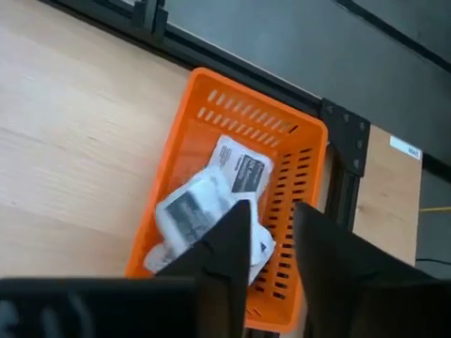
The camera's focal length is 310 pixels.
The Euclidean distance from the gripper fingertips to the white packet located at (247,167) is 0.151m.
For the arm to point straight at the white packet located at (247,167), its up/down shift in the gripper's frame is 0.033m down.
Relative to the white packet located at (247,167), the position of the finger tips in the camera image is lower.
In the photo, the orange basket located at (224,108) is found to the left of the gripper.
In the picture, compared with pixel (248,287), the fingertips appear higher.
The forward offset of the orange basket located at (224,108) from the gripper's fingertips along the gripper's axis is 0.145m.
